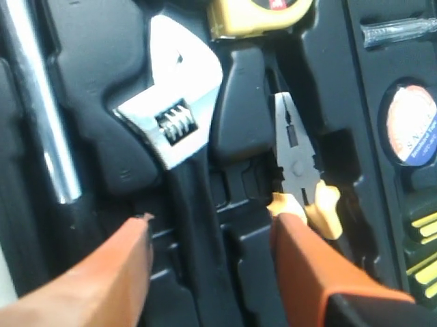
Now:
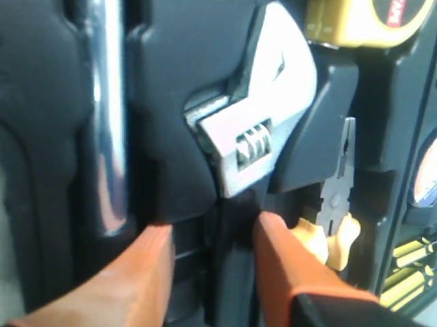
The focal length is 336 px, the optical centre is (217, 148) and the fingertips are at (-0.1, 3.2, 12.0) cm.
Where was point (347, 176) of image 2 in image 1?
[303, 145]
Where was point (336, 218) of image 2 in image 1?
[307, 186]
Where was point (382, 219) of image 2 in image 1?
[358, 178]
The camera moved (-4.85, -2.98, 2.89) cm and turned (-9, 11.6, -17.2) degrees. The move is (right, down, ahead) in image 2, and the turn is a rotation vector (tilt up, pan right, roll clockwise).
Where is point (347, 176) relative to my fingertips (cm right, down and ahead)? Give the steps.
In image 1: (303, 145)
Lens distortion: small
With the camera's turn undone = (303, 145) rotated by (9, -11.6, 17.2) degrees = (239, 108)
Shift in x = 239 − 347 = -108 px
Pixels from centre = 239 − 217 = 22 px
Depth = (focal length × move right − pixels from centre × move ahead) / shift = (336 × (-4.85) − 22 × 2.89) / (-108) = (-1629.6 − 63.58) / (-108) = -1693.18 / (-108) = 15.7 cm
Right of the camera = (x − centre x) × depth / focal length = (347 − 217) × 15.7 / 336 = 6.1 cm
Down from the camera = (y − centre y) × depth / focal length = (176 − 148) × 15.7 / 336 = 1.3 cm
From the fingertips = (right, down, depth) − fingertips = (6.1, 1.3, 15.7) − (-0.1, 3.2, 12.0) = (6.2, -1.9, 3.7) cm
Between the fingers? no
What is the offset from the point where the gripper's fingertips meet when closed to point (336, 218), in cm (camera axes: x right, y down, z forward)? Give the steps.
In image 1: (307, 186)
Lens distortion: small
With the camera's turn undone = (307, 186) rotated by (9, -11.6, 17.2) degrees = (230, 147)
Shift in x = 230 − 336 = -106 px
Pixels from centre = 230 − 217 = 13 px
Depth = (focal length × move right − pixels from centre × move ahead) / shift = (336 × (-4.85) − 13 × 2.89) / (-106) = (-1629.6 − 37.57) / (-106) = -1667.17 / (-106) = 15.7 cm
Right of the camera = (x − centre x) × depth / focal length = (336 − 217) × 15.7 / 336 = 5.6 cm
Down from the camera = (y − centre y) × depth / focal length = (218 − 148) × 15.7 / 336 = 3.3 cm
From the fingertips = (right, down, depth) − fingertips = (5.6, 3.3, 15.7) − (-0.1, 3.2, 12.0) = (5.7, 0.1, 3.7) cm
Between the fingers? no
